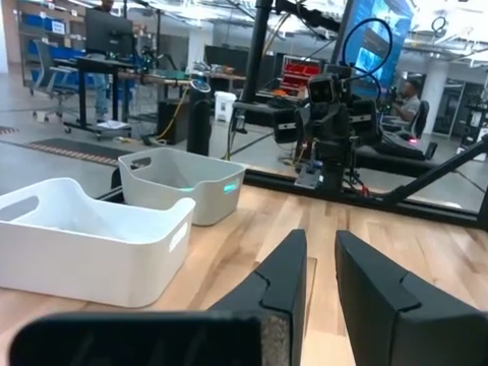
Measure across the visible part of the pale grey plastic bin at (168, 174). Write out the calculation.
Physical size ≈ 20.3 cm
Edge pixels: (120, 171), (238, 199)
Size in pixels = sqrt((238 - 120)^2 + (199 - 171)^2) = 121 px
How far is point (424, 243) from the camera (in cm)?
60.9
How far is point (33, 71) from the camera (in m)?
4.600
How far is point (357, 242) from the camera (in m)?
0.094
